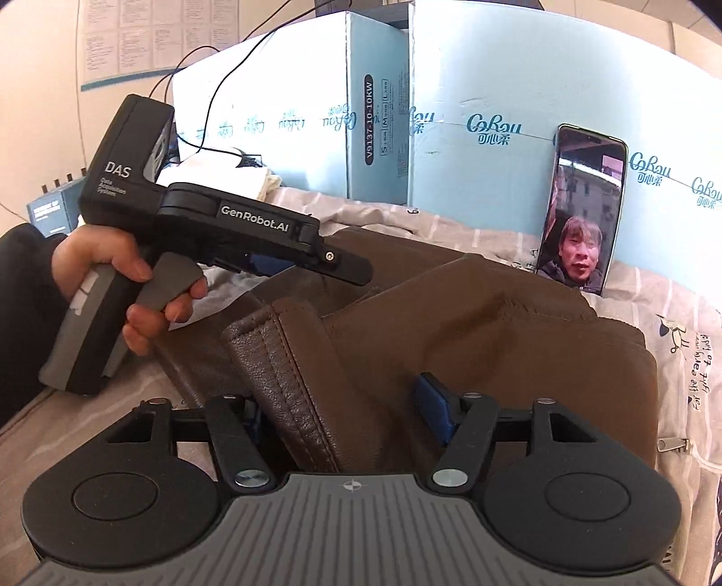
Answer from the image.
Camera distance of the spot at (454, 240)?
32.4 centimeters

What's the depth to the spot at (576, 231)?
25.2 centimeters

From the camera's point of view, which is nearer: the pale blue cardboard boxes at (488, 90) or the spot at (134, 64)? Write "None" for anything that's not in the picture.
the pale blue cardboard boxes at (488, 90)

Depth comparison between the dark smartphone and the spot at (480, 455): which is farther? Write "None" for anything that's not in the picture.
the dark smartphone

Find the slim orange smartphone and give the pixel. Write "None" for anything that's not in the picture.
None

